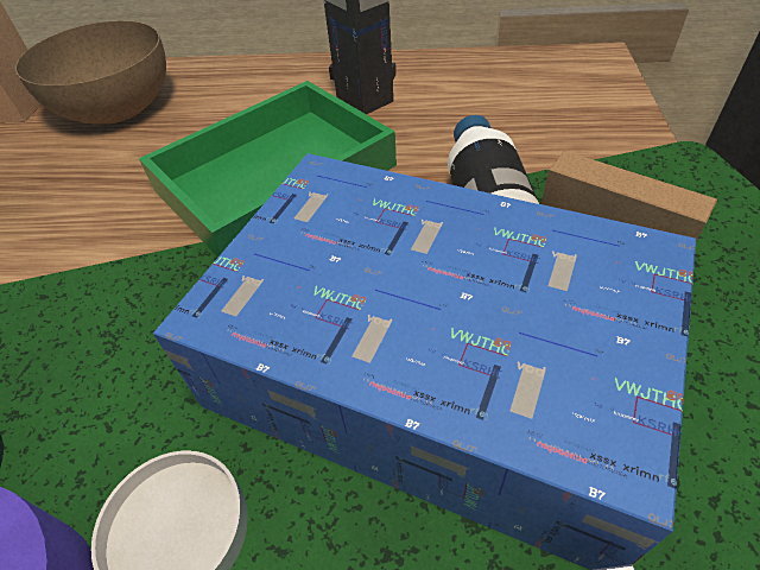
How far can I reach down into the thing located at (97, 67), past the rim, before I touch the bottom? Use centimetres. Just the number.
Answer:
5
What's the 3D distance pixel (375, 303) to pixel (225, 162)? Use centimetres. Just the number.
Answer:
27
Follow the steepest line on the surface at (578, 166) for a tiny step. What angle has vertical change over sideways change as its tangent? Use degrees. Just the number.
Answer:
0
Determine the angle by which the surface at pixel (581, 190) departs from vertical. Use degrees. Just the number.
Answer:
0
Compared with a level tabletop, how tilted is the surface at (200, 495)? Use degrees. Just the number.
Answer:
0
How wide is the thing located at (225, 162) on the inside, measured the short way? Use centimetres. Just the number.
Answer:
11
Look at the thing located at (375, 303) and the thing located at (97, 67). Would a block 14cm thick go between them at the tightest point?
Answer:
Yes
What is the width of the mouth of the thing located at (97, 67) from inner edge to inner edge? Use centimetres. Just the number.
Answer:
13
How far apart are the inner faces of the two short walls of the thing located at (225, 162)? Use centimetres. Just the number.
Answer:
15
